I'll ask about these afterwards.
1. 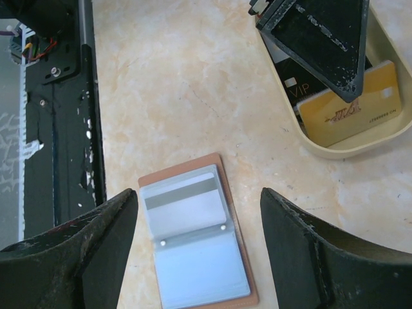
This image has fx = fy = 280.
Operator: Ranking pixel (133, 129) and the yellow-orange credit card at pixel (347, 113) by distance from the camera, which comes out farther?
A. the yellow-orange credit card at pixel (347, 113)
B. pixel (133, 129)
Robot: B. pixel (133, 129)
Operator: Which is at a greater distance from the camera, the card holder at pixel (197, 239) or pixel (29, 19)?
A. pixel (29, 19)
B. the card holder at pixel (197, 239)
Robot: A. pixel (29, 19)
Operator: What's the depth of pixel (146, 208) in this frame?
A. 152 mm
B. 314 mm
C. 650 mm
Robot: B. 314 mm
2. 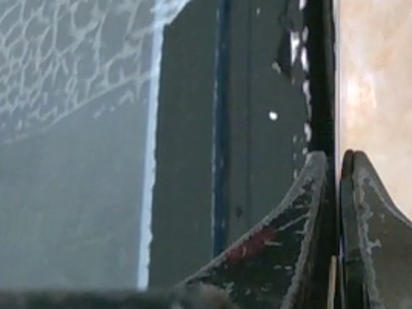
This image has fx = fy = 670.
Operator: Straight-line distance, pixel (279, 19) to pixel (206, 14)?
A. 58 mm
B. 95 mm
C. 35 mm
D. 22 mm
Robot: A. 58 mm
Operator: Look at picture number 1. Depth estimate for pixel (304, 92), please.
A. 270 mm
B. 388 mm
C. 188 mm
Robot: A. 270 mm
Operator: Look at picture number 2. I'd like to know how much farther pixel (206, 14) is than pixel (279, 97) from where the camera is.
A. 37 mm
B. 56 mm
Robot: B. 56 mm
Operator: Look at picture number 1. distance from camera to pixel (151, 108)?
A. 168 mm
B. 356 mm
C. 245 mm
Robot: B. 356 mm
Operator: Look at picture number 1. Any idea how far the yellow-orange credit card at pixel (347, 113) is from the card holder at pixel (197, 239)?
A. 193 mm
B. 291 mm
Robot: A. 193 mm
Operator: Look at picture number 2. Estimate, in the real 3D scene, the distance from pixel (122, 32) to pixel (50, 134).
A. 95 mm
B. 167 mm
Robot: A. 95 mm
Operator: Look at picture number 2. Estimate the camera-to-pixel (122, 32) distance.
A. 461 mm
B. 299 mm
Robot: A. 461 mm
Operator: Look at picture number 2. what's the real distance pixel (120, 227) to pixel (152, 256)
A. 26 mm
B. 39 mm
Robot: B. 39 mm
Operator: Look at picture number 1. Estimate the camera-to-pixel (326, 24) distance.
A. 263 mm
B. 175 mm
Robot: B. 175 mm
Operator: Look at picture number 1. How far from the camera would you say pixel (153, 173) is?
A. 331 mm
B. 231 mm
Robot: A. 331 mm
